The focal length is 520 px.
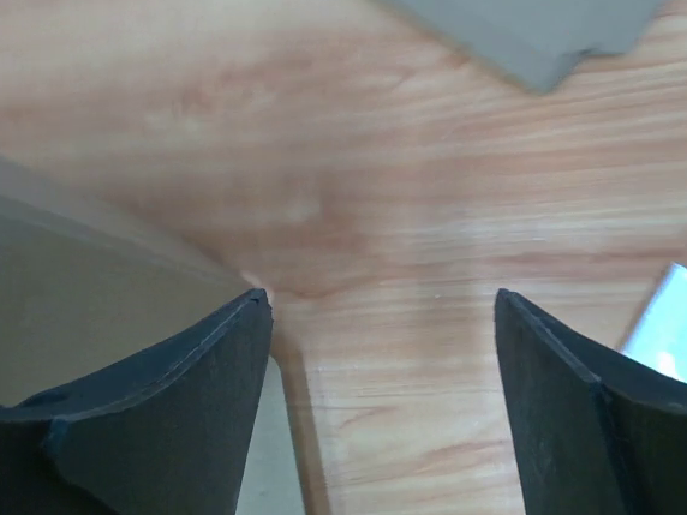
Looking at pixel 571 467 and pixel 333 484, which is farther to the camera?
pixel 333 484

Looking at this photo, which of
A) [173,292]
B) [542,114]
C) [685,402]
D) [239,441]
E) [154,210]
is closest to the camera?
[685,402]

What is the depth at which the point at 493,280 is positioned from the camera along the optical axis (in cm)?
26.0

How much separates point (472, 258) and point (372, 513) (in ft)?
0.45

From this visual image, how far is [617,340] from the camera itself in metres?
0.25

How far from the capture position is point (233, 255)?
0.28 metres

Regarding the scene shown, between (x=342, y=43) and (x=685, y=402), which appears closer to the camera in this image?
(x=685, y=402)

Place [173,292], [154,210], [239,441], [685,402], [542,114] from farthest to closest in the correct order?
[154,210] → [542,114] → [173,292] → [239,441] → [685,402]

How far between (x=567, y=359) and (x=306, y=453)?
205mm

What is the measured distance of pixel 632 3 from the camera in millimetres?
255

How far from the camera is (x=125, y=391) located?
8.1 cm

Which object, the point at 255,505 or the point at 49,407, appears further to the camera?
the point at 255,505

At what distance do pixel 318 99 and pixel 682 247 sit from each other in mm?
205

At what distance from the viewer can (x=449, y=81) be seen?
27.1 cm

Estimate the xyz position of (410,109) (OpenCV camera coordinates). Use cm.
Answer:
(3.6, -8.0, 27.3)

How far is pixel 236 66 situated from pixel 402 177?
113 millimetres

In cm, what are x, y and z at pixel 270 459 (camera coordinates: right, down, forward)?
(-3.7, 10.3, 27.0)

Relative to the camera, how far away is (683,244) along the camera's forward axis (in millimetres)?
247

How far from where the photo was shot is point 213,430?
0.10 metres

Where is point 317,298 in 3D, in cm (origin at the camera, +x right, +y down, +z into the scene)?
(-1.3, 2.1, 27.3)

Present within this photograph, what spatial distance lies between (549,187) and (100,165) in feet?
0.81

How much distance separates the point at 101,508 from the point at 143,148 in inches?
10.17

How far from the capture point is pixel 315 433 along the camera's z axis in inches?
10.54
